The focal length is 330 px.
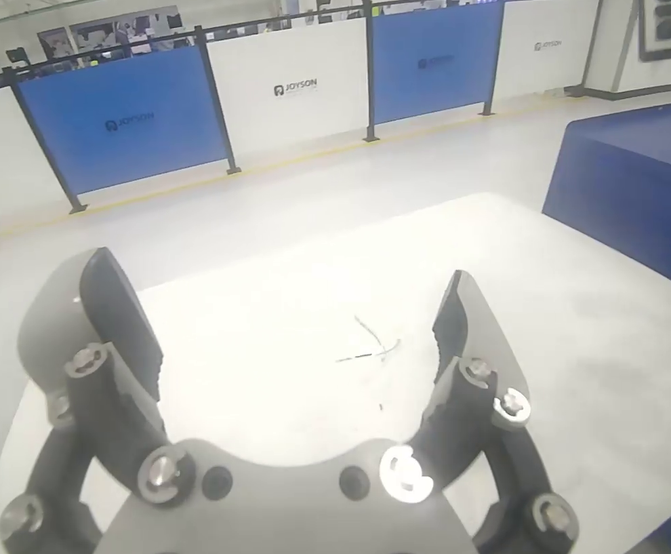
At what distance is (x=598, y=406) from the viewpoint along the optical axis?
1.295 feet

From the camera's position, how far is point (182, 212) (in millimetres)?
2426

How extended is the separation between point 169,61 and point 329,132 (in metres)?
1.56

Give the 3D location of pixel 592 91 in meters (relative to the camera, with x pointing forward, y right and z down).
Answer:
(3.801, 2.988, -2.137)

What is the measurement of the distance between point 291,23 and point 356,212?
79.64 inches

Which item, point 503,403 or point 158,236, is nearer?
point 503,403

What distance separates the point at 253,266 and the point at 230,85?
8.618 feet

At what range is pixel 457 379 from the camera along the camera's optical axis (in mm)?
84

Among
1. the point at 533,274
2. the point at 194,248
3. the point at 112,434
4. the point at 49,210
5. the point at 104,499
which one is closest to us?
the point at 112,434

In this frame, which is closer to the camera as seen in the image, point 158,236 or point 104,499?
point 104,499

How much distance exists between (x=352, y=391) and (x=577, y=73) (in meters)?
5.00

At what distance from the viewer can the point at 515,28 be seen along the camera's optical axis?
3.19 metres

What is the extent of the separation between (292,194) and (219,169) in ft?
3.30

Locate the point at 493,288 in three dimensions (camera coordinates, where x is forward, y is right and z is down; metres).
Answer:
(0.559, 0.255, 0.018)

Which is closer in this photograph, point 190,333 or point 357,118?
point 190,333

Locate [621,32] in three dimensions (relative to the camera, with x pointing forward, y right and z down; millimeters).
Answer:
(3255, 2993, -2509)

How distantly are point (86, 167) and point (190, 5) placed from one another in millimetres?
3079

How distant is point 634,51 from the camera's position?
3.33m

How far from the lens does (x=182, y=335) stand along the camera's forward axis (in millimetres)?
511

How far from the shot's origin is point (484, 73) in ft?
10.99

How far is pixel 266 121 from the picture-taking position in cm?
288.5

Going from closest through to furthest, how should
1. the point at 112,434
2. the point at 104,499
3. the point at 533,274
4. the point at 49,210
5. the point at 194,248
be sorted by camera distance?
the point at 112,434 < the point at 104,499 < the point at 533,274 < the point at 194,248 < the point at 49,210

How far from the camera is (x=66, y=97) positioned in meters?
2.13
